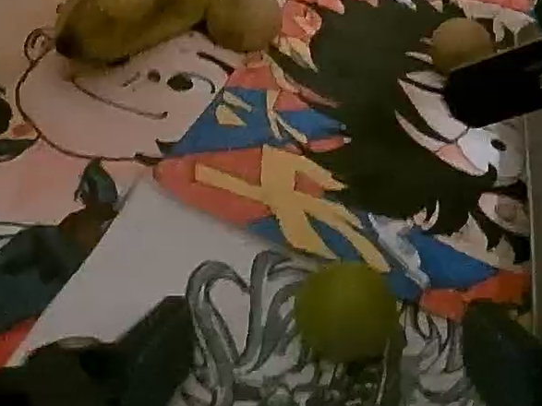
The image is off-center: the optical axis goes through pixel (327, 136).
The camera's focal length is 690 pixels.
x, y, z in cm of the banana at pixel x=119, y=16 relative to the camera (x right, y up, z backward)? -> (-7.3, 4.6, -23.0)
